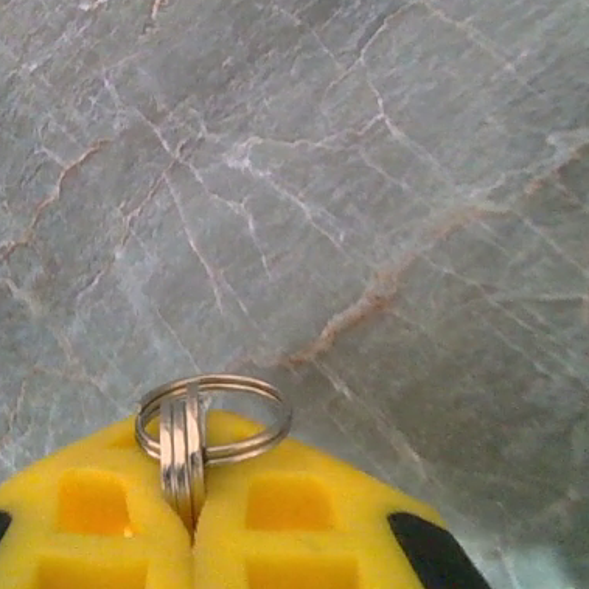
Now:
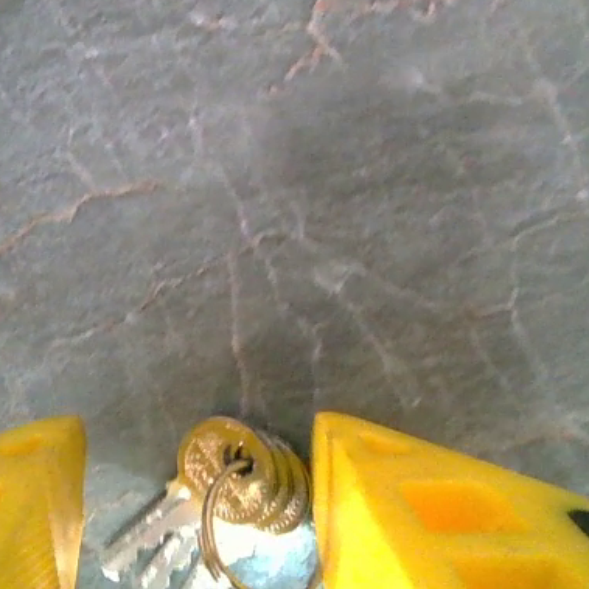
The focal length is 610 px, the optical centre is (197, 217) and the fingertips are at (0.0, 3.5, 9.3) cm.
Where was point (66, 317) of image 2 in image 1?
[79, 273]
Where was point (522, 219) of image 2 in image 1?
[360, 36]
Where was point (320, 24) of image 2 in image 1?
out of view
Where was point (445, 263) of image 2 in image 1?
[316, 103]
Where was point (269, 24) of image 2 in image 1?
out of view
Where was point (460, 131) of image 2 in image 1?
out of view
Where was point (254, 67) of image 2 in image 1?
[130, 21]
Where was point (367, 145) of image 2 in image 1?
[224, 37]
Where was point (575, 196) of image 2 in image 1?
out of view
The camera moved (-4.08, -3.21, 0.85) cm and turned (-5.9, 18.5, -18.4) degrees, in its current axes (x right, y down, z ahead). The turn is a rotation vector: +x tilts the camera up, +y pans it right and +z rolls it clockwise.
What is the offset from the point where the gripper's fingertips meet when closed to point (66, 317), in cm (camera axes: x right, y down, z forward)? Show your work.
In image 1: (79, 273)
Lens distortion: small
Without the rotation = (79, 273) rotated by (5.9, -18.5, 18.4) degrees = (-147, 134)
Parallax in x = -147 − 66 = -213 px
Pixels from centre = -147 − 197 = -344 px
Depth = (focal length × move right − pixels from centre × move ahead) / parallax = (610 × (-4.08) − (-344) × 0.85) / (-213) = (-2488.8 − (-292.4)) / (-213) = -2196.4 / (-213) = 10.3 cm
Right of the camera = (x − centre x) × depth / focal length = (66 − 197) × 10.3 / 610 = -2.2 cm
Down from the camera = (y − centre y) × depth / focal length = (317 − 217) × 10.3 / 610 = 1.7 cm
Offset = (right, down, depth) − fingertips = (-2.2, 1.7, 10.3) − (0.0, 3.5, 9.3) = (-2.2, -1.8, 1.0) cm
Would closing now pinch that exact spot? no
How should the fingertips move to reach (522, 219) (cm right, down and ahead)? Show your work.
In image 1: (360, 36)
Lens distortion: small
Without the rotation = (360, 36) rotated by (5.9, -18.5, 18.4) degrees = (222, 6)
Parallax in x = 222 − 522 = -300 px
Pixels from centre = 222 − 197 = 25 px
Depth = (focal length × move right − pixels from centre × move ahead) / parallax = (610 × (-4.08) − 25 × 0.85) / (-300) = (-2488.8 − 21.25) / (-300) = -2510.05 / (-300) = 8.4 cm
Right of the camera = (x − centre x) × depth / focal length = (522 − 197) × 8.4 / 610 = 4.5 cm
Down from the camera = (y − centre y) × depth / focal length = (219 − 217) × 8.4 / 610 = 0.0 cm
Offset = (right, down, depth) − fingertips = (4.5, 0.0, 8.4) − (0.0, 3.5, 9.3) = (4.5, -3.5, -0.9) cm
Would closing now pinch that exact spot? no
